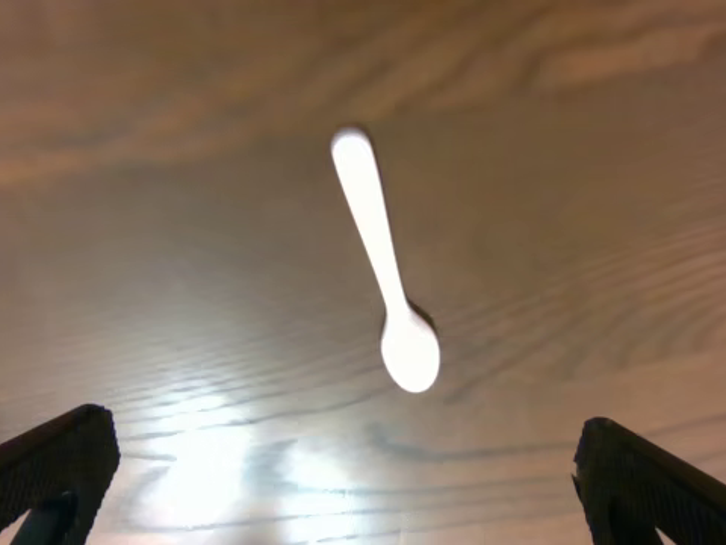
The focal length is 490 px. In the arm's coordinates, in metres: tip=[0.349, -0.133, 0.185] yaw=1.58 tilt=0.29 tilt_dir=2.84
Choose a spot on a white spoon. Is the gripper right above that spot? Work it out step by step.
White spoon: pixel (409, 341)
Spot straight below the gripper: (312, 281)
Error right in the picture ≈ 0.058 m
Error up in the picture ≈ -0.037 m
Picture right, in the arm's axes = (cos(yaw), sin(yaw)) = (cos(1.58), sin(1.58)) = (-0.009, 1.000)
Picture up, in the arm's axes = (-sin(yaw), cos(yaw)) = (-1.000, -0.009)
Move = error right × picture right + error up × picture up = 0.058 × (-0.009, 1.000) + (-0.037) × (-1.000, -0.009) = (0.036, 0.058) m
Goal = tip + move = (0.349, -0.133) + (0.036, 0.058) = (0.385, -0.075) m
Distance to move = √(0.036² + 0.058²) = 0.068 m
Lined up (within 0.02 m)? 0.068 ≥ 0.02, so no
